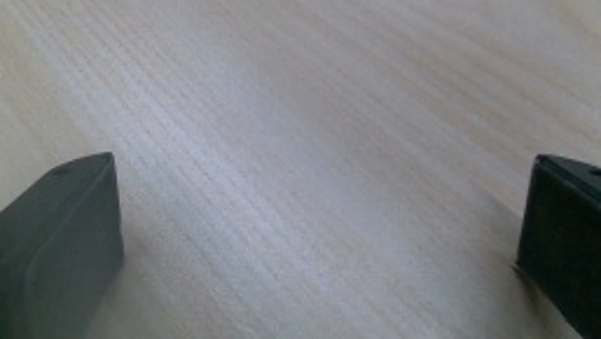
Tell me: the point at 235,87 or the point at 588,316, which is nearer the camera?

The point at 588,316.

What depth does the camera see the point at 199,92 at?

4.8 in.

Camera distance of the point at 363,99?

4.8 in.

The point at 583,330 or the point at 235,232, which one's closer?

The point at 583,330.

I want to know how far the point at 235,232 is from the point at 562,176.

2.4 in.

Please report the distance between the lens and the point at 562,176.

3.2 in.

